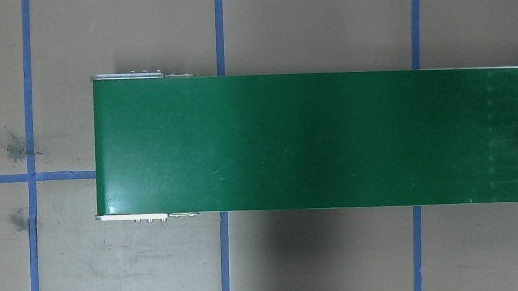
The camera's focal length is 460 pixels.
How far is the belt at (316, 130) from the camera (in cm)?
50.8
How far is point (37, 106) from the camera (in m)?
0.587
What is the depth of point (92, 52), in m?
0.585
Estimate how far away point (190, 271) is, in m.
0.589
